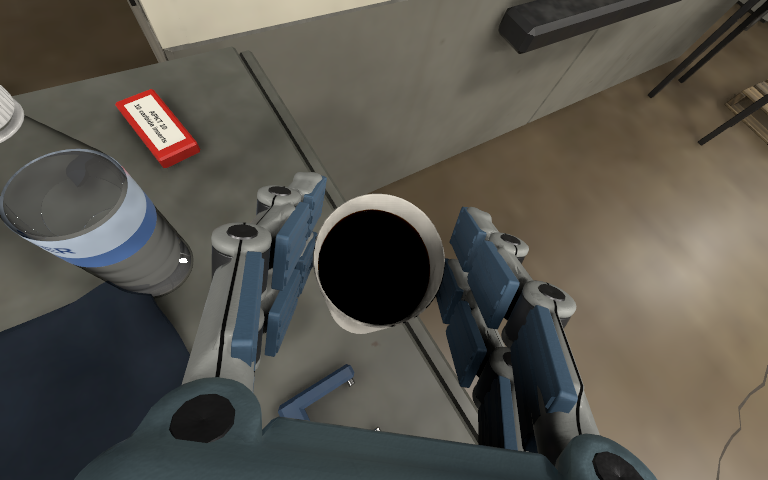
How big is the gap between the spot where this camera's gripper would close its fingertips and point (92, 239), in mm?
174

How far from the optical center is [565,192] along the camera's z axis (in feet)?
5.763

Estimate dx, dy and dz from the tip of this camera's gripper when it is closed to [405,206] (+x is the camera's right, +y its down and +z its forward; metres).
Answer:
(0.011, -0.024, 0.031)

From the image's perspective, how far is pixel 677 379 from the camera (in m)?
1.430

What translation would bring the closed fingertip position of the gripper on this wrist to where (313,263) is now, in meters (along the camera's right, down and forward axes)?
(-0.032, 0.004, 0.006)

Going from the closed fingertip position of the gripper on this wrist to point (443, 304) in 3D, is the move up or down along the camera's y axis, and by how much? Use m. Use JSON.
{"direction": "down", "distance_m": 0.023}

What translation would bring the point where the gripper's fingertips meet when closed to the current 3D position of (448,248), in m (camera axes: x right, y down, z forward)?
(0.282, 0.030, 1.361)

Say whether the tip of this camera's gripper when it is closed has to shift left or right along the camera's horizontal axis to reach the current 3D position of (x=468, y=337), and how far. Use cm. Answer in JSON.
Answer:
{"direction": "right", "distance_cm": 3.0}

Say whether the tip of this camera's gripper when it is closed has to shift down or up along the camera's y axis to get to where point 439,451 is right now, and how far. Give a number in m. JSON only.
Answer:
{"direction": "down", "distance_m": 0.026}

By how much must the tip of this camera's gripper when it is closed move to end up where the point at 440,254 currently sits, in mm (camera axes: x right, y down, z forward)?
(28, 0, 21)

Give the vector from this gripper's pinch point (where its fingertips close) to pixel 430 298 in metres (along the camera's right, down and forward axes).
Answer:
(0.021, 0.020, 0.010)

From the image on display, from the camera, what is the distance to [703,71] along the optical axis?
2443mm

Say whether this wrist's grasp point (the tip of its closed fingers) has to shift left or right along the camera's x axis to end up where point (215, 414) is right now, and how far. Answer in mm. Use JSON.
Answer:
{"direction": "left", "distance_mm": 23}

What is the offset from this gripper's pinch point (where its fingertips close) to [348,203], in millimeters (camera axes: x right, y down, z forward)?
(-18, -25, 23)

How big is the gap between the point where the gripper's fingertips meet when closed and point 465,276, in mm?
39

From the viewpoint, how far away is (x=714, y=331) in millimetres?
1557

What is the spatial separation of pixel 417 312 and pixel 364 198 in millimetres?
63

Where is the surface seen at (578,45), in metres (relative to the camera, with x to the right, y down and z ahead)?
(0.781, -0.781, 1.384)

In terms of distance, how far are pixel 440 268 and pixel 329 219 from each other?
0.059 m

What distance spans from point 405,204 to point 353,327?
68mm
